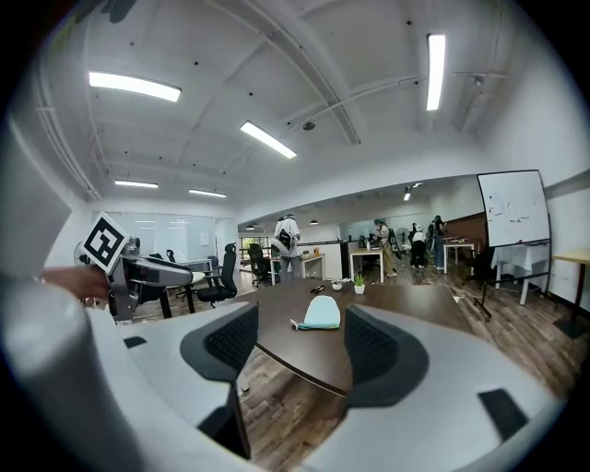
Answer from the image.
Taking depth into account, what's the distance between pixel x=190, y=222 and pixel x=314, y=162? Round it. -> 473 cm
How do the pouch seen at x=323, y=315 and pixel x=190, y=222 compare, which is closer to the camera? -> the pouch seen at x=323, y=315
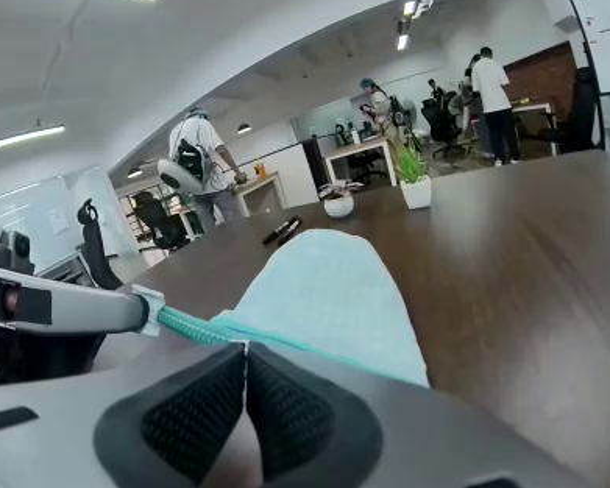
Taking depth into account, what's the distance between pixel x=33, y=284 and pixel x=181, y=75? Round it. -> 384 cm
How do pixel x=147, y=45 and pixel x=230, y=194 compare, which is closer to the camera? -> pixel x=230, y=194
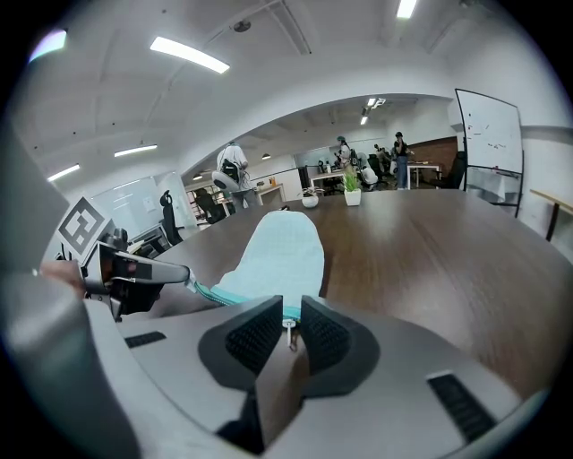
Taking depth into account, what's the distance between pixel x=352, y=180 and the teal zipper seen at x=214, y=296? Round it. -> 46 cm
How do the teal zipper seen at x=214, y=296 and pixel x=416, y=237 compare, which is closer to the camera? -> the teal zipper seen at x=214, y=296
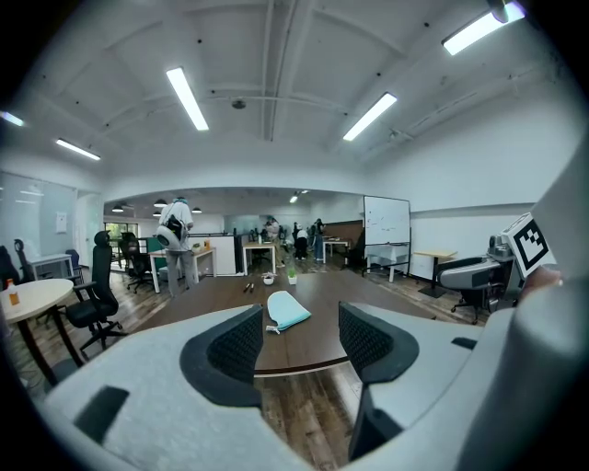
Taking depth into account, what's the distance between pixel x=203, y=300 and the pouch seen at x=287, y=311? Round it. -> 46 cm
How do pixel x=202, y=200 and the pouch seen at x=287, y=311 compare, which is closer to the camera? -> the pouch seen at x=287, y=311
